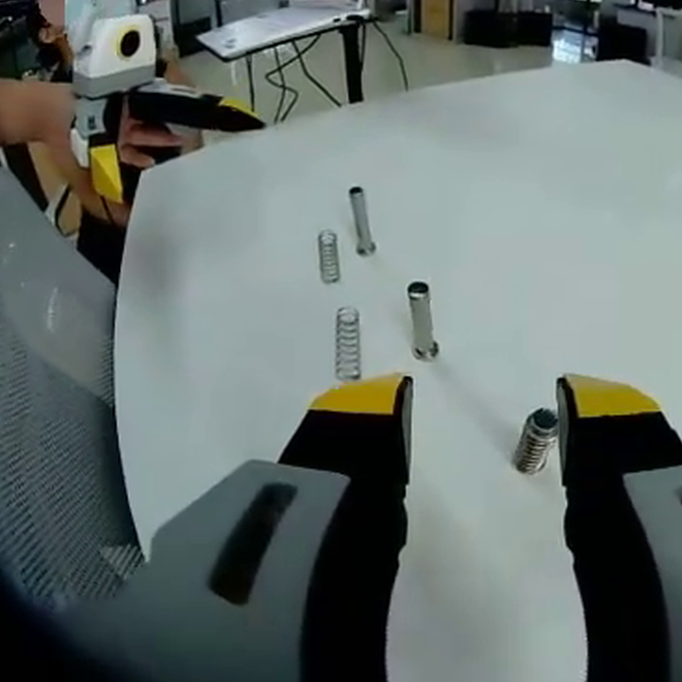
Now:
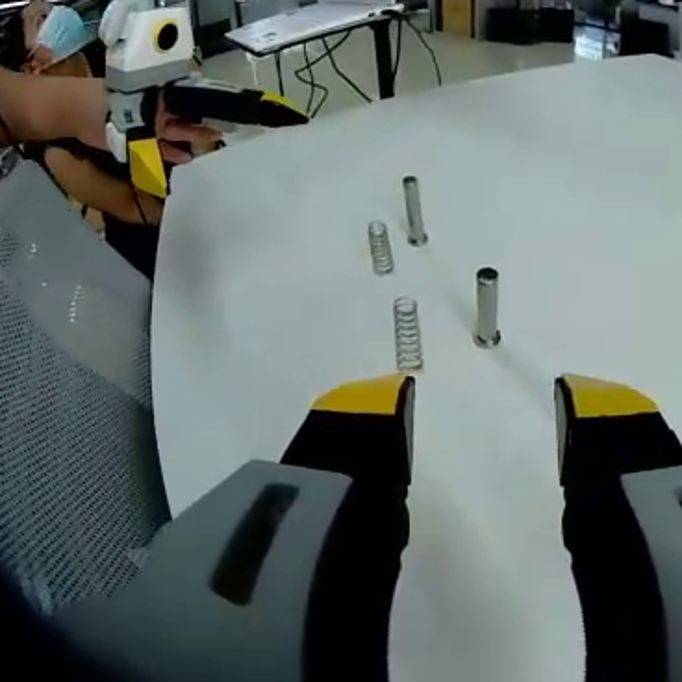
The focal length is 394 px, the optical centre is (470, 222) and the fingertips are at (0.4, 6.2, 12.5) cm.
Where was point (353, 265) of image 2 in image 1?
[304, 274]
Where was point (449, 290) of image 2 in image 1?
[393, 300]
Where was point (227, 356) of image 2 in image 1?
[188, 359]
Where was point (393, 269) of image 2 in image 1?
[340, 278]
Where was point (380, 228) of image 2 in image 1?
[330, 238]
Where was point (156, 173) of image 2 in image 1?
[114, 180]
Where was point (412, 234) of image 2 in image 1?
[360, 244]
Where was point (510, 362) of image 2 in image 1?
[451, 374]
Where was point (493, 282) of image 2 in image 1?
[425, 296]
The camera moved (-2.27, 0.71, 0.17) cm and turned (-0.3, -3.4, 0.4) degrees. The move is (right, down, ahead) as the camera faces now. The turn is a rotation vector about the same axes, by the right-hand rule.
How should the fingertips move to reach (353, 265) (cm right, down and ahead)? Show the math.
Same point in image 1: (304, 274)
Lens distortion: too large to triangulate
Depth by eye ~ 31.3 cm
Right of the camera ~ -9.7 cm
Down from the camera ~ 3.6 cm
Offset = (right, down, depth) - fingertips = (-9.7, 3.6, 31.3) - (0.4, 6.2, 12.5) = (-10.1, -2.6, 18.8) cm
Between the fingers? no
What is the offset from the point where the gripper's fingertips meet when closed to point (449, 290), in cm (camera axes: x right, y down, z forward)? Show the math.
Same point in image 1: (393, 300)
Lens distortion: small
Without the rotation = (393, 300) rotated by (0.3, 3.4, -0.4) degrees = (418, 298)
Shift in x = 418 - 449 = -31 px
Pixels from centre = 418 - 470 = -52 px
Depth = (focal length * move right - pixels from centre * move ahead) / shift = (394 * (-2.27) - (-52) * 0.17) / (-31) = (-894.38 - (-8.84)) / (-31) = -885.54 / (-31) = 28.6 cm
Right of the camera = (x - centre x) * depth / focal length = (449 - 470) * 28.6 / 394 = -1.5 cm
Down from the camera = (y - centre y) * depth / focal length = (290 - 222) * 28.6 / 394 = 4.9 cm
Offset = (right, down, depth) - fingertips = (-1.5, 4.9, 28.6) - (0.4, 6.2, 12.5) = (-1.9, -1.3, 16.1) cm
Between the fingers? no
